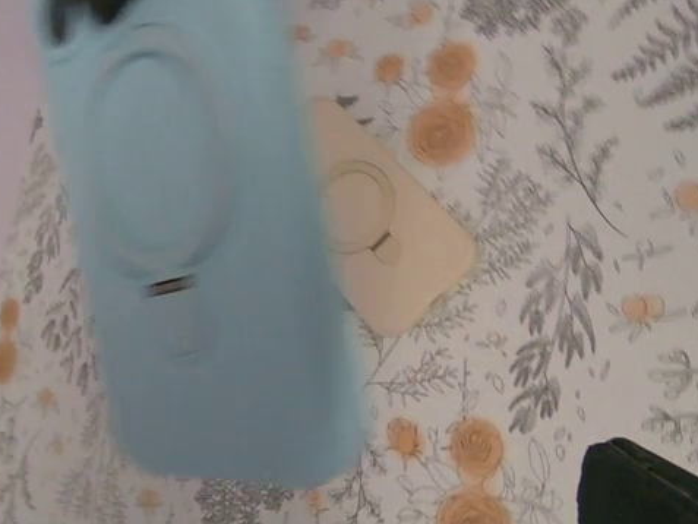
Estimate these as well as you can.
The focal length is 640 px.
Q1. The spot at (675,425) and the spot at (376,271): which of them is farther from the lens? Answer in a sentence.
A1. Ranking the spot at (675,425) and the spot at (376,271) by depth, the farther comes out as the spot at (376,271).

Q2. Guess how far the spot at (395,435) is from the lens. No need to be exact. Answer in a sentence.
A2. From where the picture was taken, the spot at (395,435) is about 359 mm away.

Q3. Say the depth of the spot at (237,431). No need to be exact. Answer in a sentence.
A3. The depth of the spot at (237,431) is 130 mm.

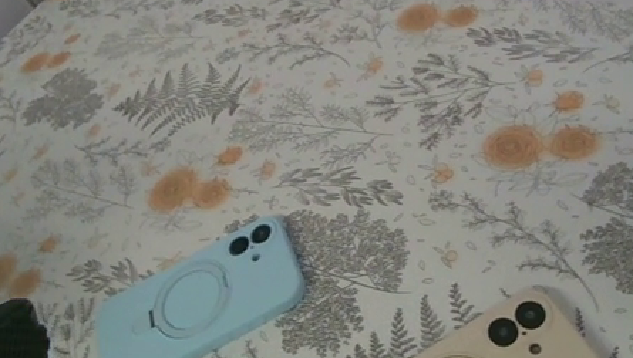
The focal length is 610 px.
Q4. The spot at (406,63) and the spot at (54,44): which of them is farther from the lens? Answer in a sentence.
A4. Ranking the spot at (406,63) and the spot at (54,44) by depth, the farther comes out as the spot at (54,44).

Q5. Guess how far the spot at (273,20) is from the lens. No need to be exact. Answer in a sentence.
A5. From where the picture was taken, the spot at (273,20) is about 629 mm away.

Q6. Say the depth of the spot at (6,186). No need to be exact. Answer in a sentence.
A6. The depth of the spot at (6,186) is 620 mm.

